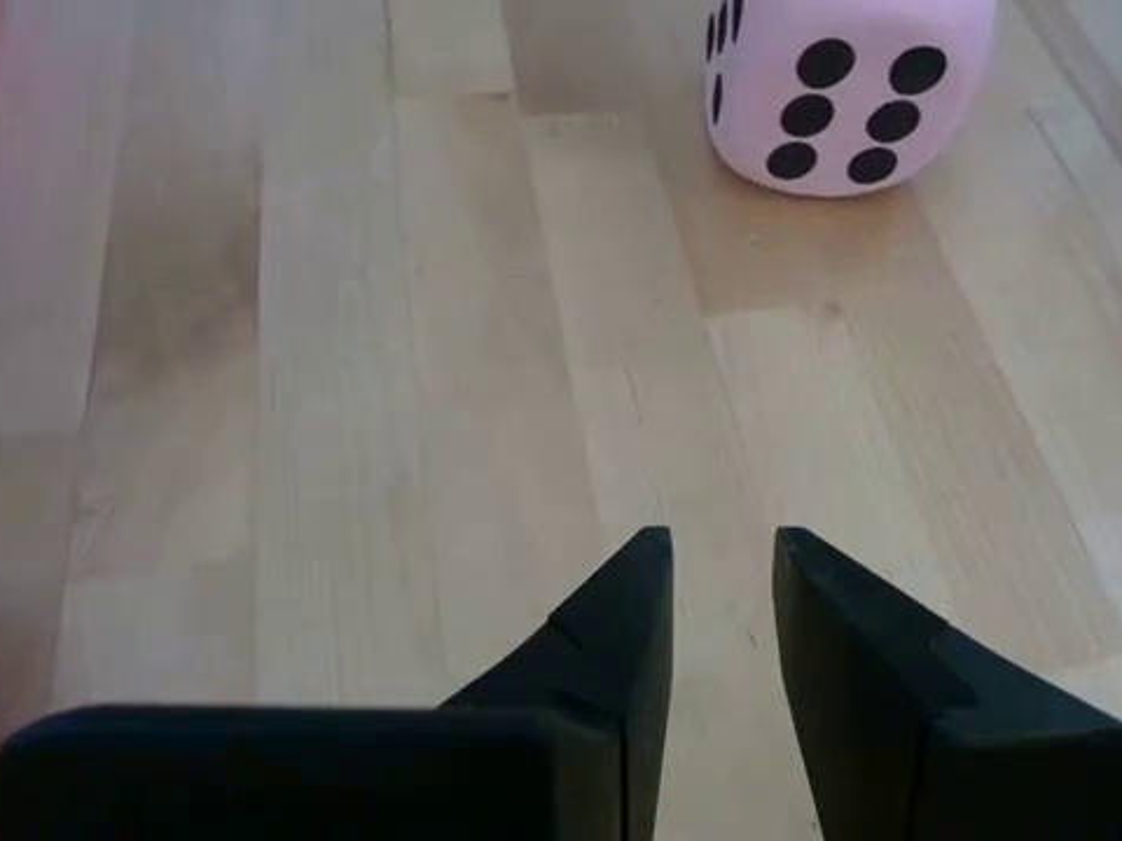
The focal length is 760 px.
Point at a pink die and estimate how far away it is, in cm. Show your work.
Pixel: (847, 87)
Edges: (704, 99), (971, 99)
Apparent size = 971 − 704 = 267 px
Real size ≈ 8.6 cm
Depth = focal length × real size / apparent size = 760 × 8.6 / 267 = 24.5 cm
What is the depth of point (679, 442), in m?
0.223
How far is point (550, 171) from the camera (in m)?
0.267
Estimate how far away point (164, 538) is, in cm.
20.0
